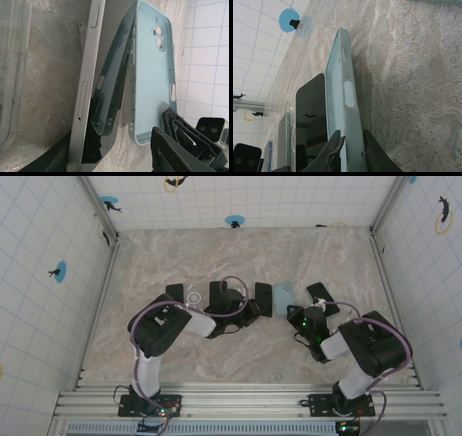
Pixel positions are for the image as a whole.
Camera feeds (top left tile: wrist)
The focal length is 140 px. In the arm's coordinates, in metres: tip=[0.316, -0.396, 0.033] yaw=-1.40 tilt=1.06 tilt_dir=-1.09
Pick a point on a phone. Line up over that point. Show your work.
Phone: at (86, 93)
Spot straight below the gripper: (102, 130)
Offset right in the picture ≈ -0.023 m
Offset up in the picture ≈ 0.033 m
Picture right, in the arm's axes = (cos(yaw), sin(yaw)) = (cos(-1.40), sin(-1.40)) = (0.170, -0.985)
Picture up, in the arm's axes = (-sin(yaw), cos(yaw)) = (0.985, 0.170)
Move = offset right * picture right + offset up * picture up = -0.023 * (0.170, -0.985) + 0.033 * (0.985, 0.170) = (0.029, 0.028) m
New position = tip + move = (0.316, -0.396) + (0.029, 0.028) = (0.345, -0.368) m
Length of the move = sqrt(0.029^2 + 0.028^2) = 0.040 m
Lined up before moving (within 0.02 m)? 0.040 >= 0.02, so no
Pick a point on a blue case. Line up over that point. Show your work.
Blue case: at (153, 71)
Spot straight below the gripper: (102, 130)
Offset right in the picture ≈ 0.089 m
Offset up in the picture ≈ 0.034 m
Picture right, in the arm's axes = (cos(yaw), sin(yaw)) = (cos(-1.40), sin(-1.40)) = (0.170, -0.985)
Picture up, in the arm's axes = (-sin(yaw), cos(yaw)) = (0.985, 0.170)
Move = offset right * picture right + offset up * picture up = 0.089 * (0.170, -0.985) + 0.034 * (0.985, 0.170) = (0.049, -0.082) m
New position = tip + move = (0.316, -0.396) + (0.049, -0.082) = (0.365, -0.478) m
Length of the move = sqrt(0.049^2 + (-0.082)^2) = 0.096 m
Lined up before moving (within 0.02 m)? 0.096 >= 0.02, so no
